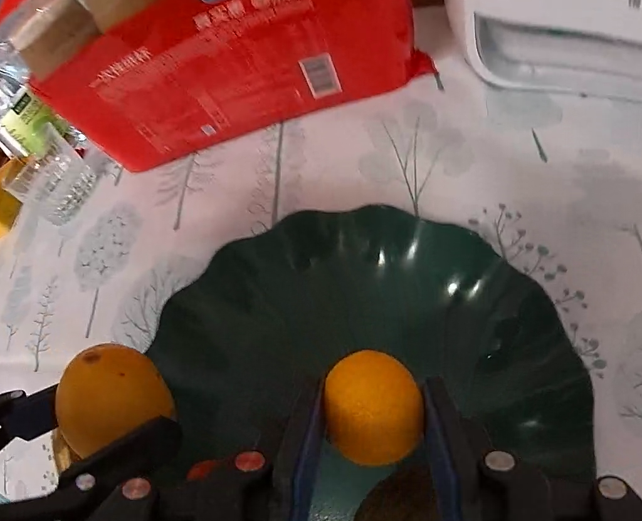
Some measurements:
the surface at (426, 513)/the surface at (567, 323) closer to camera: the surface at (426, 513)
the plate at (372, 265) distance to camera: 20 centimeters
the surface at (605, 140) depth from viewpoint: 21 centimeters
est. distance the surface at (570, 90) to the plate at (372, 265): 22 centimeters
